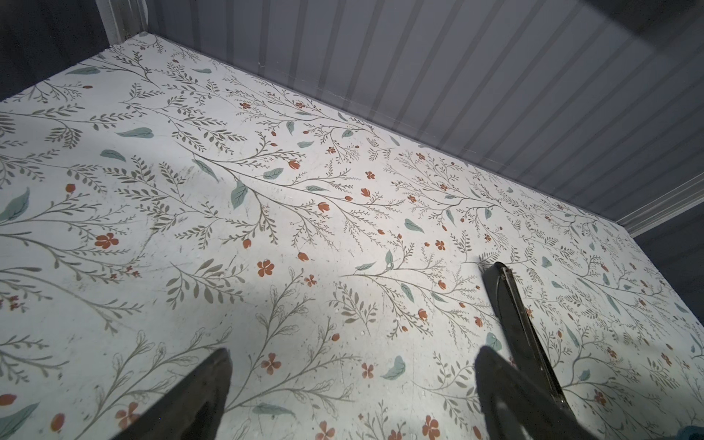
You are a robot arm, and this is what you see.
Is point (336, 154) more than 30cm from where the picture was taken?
Yes.
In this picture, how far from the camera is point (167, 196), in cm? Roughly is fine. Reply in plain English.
The camera is 25cm from point (167, 196).
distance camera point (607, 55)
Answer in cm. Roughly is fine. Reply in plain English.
Point (607, 55) sits about 42cm away.
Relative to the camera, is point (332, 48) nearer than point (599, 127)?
Yes.
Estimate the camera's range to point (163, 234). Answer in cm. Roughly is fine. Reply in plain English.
Looks like 22cm.
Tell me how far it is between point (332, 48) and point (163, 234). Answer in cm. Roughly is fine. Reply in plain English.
It's about 39cm.
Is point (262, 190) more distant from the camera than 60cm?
No.
